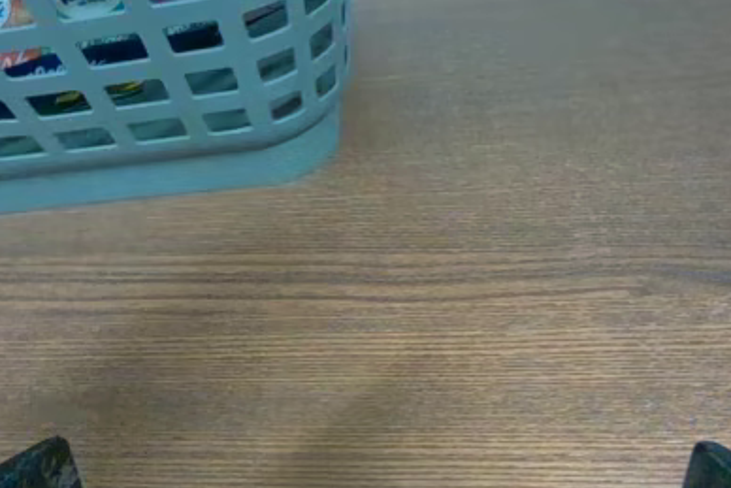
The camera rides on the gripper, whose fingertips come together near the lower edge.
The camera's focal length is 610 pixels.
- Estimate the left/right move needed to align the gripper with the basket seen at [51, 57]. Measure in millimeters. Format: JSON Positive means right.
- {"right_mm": -143}
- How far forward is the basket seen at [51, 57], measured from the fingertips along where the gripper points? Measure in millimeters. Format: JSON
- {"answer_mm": 197}
